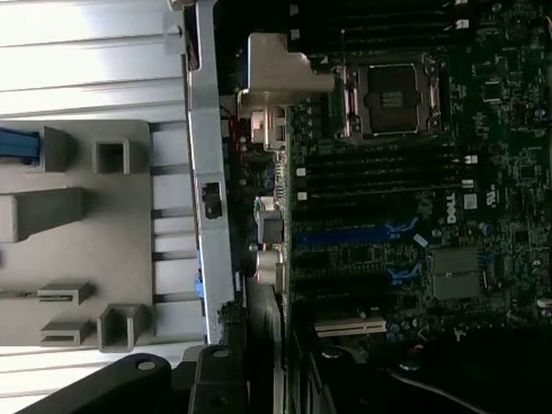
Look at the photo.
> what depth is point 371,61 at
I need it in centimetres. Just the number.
38.9
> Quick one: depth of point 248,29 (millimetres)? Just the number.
377
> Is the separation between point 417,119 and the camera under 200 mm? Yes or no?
No
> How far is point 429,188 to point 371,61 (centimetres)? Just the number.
12.2
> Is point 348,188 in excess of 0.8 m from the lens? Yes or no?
No
